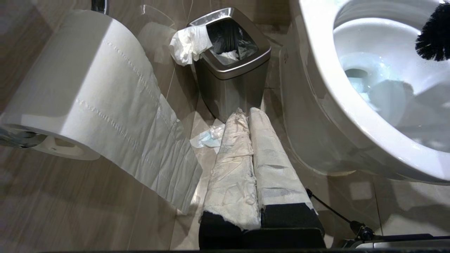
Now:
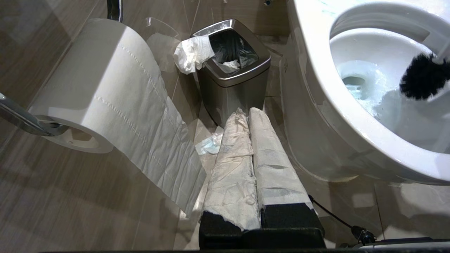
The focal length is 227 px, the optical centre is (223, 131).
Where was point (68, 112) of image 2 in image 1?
[45, 120]
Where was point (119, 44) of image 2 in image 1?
[104, 40]
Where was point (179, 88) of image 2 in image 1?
[175, 80]
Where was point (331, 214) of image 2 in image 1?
[329, 208]
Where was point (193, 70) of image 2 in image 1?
[190, 61]
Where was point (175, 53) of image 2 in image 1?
[171, 44]
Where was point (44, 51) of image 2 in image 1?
[22, 45]
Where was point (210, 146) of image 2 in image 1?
[207, 139]
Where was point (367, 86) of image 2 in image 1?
[369, 79]
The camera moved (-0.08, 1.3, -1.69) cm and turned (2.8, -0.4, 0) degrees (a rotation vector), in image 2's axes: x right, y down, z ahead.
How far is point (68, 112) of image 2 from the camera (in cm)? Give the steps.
In image 1: (45, 120)
Lens distortion: small
With the camera's turn undone = (45, 120) rotated by (-2.8, 0.4, 0) degrees = (48, 131)
Shift in x = 48 − 68 = -20 px
Pixels from centre = 48 − 223 = -175 px
Depth = (focal length × move right − pixels from centre × move ahead) ÷ shift = (227 × (-0.08) − (-175) × (-1.69)) ÷ (-20) = (-18.16 − 295.75) ÷ (-20) = -313.91 ÷ (-20) = 15.7 cm
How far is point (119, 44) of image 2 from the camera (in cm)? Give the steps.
In image 1: (104, 40)
Lens distortion: small
With the camera's turn undone = (104, 40) rotated by (-2.8, 0.4, 0) degrees = (108, 53)
Shift in x = 108 − 119 = -11 px
Pixels from centre = 108 − 223 = -115 px
Depth = (focal length × move right − pixels from centre × move ahead) ÷ shift = (227 × (-0.08) − (-115) × (-1.69)) ÷ (-11) = (-18.16 − 194.35) ÷ (-11) = -212.51 ÷ (-11) = 19.3 cm
